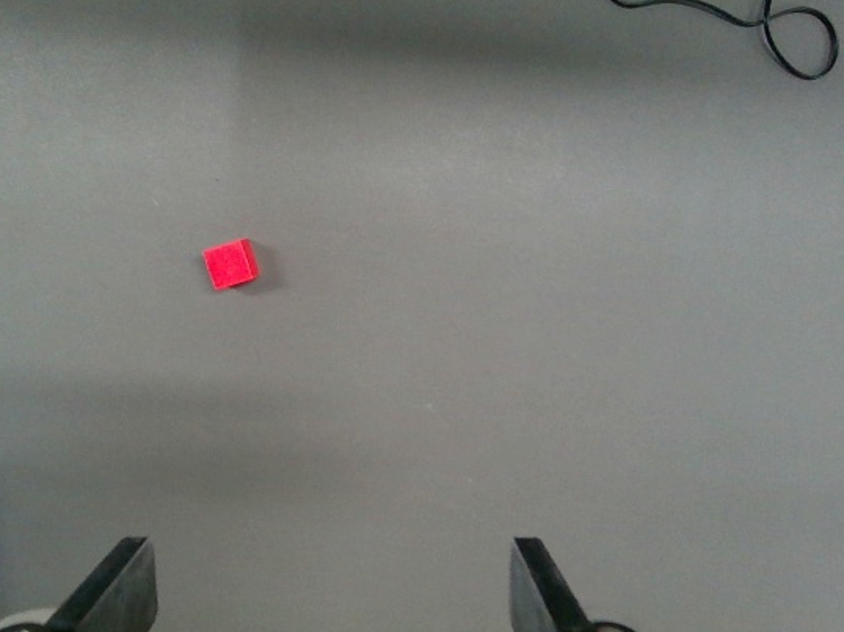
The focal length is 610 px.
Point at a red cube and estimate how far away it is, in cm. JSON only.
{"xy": [232, 265], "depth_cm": 55.4}
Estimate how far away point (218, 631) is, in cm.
63.6
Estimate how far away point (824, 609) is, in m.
0.63
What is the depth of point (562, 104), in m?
0.54
